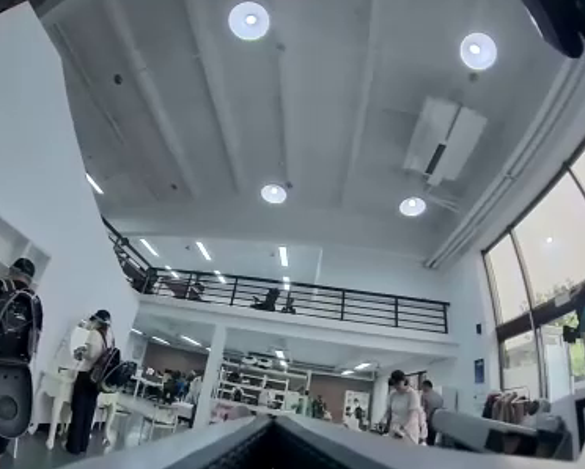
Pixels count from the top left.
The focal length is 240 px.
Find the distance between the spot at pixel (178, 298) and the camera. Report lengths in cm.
609.4 cm.
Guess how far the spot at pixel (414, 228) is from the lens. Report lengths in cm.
680.6 cm.
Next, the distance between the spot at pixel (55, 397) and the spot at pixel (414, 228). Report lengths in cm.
839.7 cm.
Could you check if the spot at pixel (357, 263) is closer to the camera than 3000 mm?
No.
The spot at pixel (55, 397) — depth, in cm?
145.4 cm.
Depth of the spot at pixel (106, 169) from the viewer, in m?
7.009 m.
